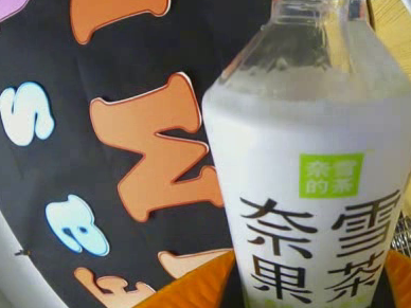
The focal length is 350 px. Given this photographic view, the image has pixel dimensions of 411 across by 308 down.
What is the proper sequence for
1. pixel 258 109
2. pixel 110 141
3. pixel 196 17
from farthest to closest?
pixel 110 141 → pixel 196 17 → pixel 258 109

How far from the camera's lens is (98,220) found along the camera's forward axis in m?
0.995

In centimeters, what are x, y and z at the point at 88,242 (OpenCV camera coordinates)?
(-39.1, 33.0, 104.6)

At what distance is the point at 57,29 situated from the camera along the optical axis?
0.882 meters

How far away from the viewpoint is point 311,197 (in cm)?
7.8

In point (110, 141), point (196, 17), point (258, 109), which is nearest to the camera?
point (258, 109)

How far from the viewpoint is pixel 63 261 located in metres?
1.148

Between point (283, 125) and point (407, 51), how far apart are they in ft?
1.375

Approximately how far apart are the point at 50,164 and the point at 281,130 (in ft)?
3.474

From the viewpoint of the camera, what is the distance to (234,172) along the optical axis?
0.285 feet

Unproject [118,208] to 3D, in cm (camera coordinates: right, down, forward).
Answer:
(-25.2, 17.6, 95.4)

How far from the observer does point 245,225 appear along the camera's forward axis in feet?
0.316

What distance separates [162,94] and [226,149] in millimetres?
753

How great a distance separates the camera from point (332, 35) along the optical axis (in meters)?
0.075

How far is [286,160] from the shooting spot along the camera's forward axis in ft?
0.245

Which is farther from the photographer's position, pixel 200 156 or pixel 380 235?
pixel 200 156

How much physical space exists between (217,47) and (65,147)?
54.9 cm

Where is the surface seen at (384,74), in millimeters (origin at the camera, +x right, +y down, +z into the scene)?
(41, -21, 71)

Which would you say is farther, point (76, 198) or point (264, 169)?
point (76, 198)

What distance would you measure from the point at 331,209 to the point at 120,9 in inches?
34.84

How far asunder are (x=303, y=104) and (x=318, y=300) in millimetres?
74

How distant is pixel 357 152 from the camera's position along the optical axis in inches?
2.75

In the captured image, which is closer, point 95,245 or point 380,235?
point 380,235
